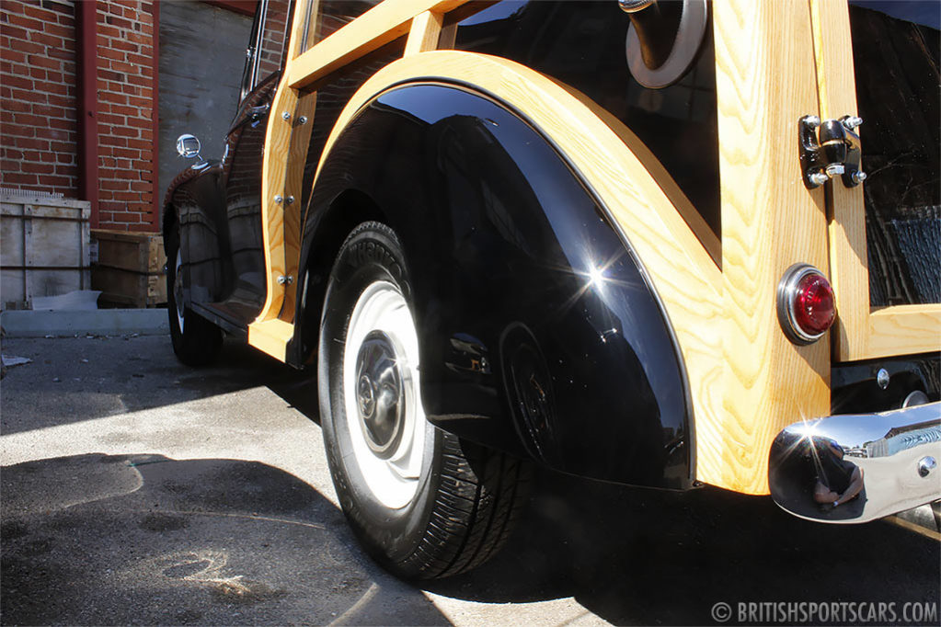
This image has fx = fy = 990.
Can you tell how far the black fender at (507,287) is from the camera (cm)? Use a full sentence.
The black fender at (507,287) sits 109.7 cm from the camera.
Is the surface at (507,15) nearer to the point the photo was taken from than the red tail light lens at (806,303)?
Nope
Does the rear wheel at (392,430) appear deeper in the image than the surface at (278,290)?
Nope
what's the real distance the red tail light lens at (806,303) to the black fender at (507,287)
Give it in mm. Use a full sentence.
In the real scene, the red tail light lens at (806,303) and the black fender at (507,287) are separated by 313 mm, point to point.
